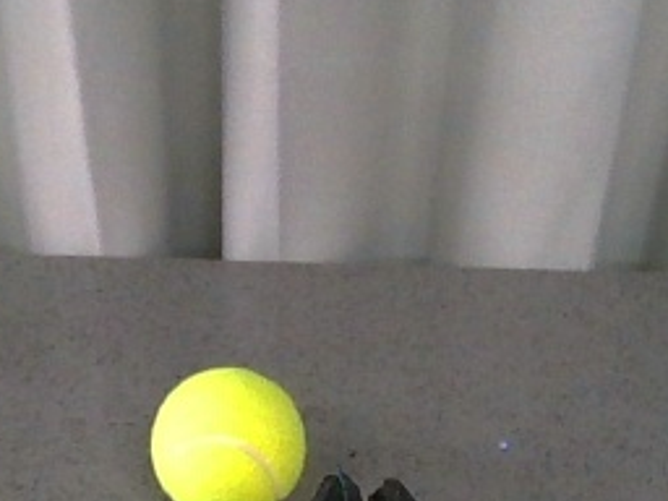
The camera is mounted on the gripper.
**Estimate the true distance between the surface at (x=377, y=16) and the surface at (x=285, y=220). Answer in metres. No need to be exact.**
0.13 meters

**How much greater is the camera distance to the surface at (x=377, y=16) than to the surface at (x=207, y=494)? Answer in metres. No need to be exact.**
0.16 meters

**Depth of the surface at (x=285, y=220) from the viewer? Answer in metres. No need to be exact.**
0.64 meters

**I'd like to know the distance between the surface at (x=666, y=246) and the surface at (x=207, y=494). Answer in metres. No need to be exact.**
0.40 meters

**Let me check the distance from the surface at (x=533, y=212) to the surface at (x=173, y=241). Answer in metres. No need to be exact.**
0.23 meters

